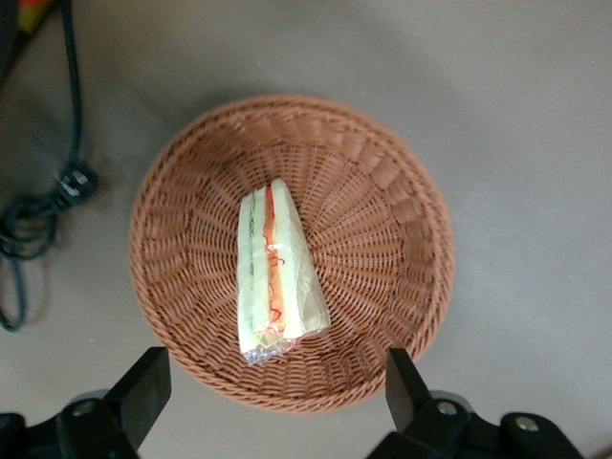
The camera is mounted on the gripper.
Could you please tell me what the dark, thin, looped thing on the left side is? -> It is a dark cable.
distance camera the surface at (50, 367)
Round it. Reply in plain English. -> The depth of the surface at (50, 367) is 0.45 m.
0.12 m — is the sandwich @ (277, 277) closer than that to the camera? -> No.
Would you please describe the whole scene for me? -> A round, reddish-brown woven basket sits on a smooth grey surface and holds a sandwich in clear wrapping. A dark cable is coiled at the left side. Two black gripper fingers reach in from the bottom corners.
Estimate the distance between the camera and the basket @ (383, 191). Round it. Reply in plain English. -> The camera's distance to the basket @ (383, 191) comes out to 0.35 m.
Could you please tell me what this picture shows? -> The picture shows a wrapped sandwich lying in a round woven basket on a plain grey surface, with black gripper parts at the bottom edge.
